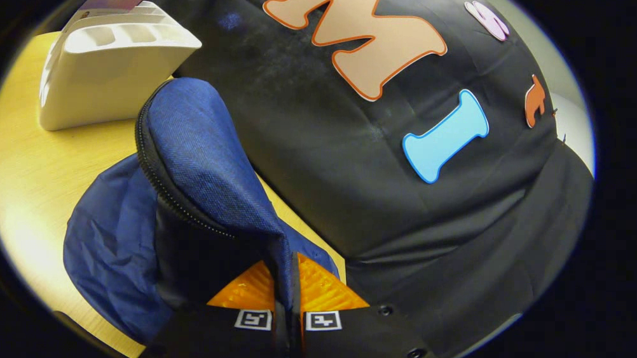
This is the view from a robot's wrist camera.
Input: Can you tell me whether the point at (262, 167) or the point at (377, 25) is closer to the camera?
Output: the point at (377, 25)
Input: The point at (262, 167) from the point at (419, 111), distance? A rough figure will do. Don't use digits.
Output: forty-three centimetres
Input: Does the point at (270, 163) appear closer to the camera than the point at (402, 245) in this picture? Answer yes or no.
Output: yes
